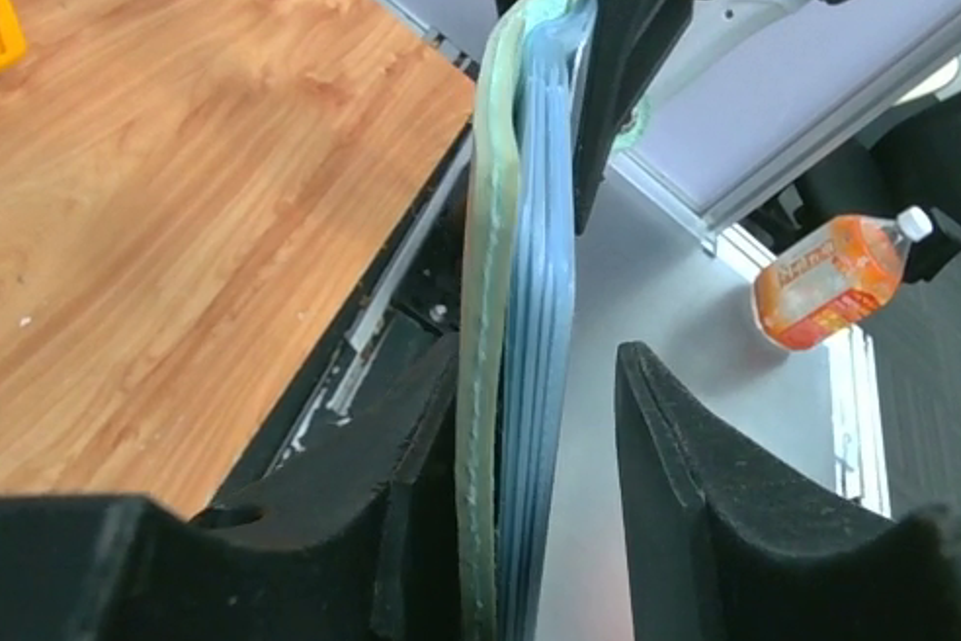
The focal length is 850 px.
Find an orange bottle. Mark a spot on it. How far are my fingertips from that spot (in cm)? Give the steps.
Where the fingertips would meet: pixel (544, 338), depth ≈ 14.9 cm
Orange bottle: pixel (829, 282), depth ≈ 87.3 cm
Forward = object depth - fingertip depth = 87.3 - 14.9 = 72.4 cm
Right of the fingertips ≈ 29.2 cm
Down from the fingertips ≈ 3.2 cm
Distance = √(forward² + right² + down²) = √(72.4² + 29.2² + 3.2²) = 78.1 cm
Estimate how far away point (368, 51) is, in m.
0.774
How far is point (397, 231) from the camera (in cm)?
68.3
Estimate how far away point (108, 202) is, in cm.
52.5
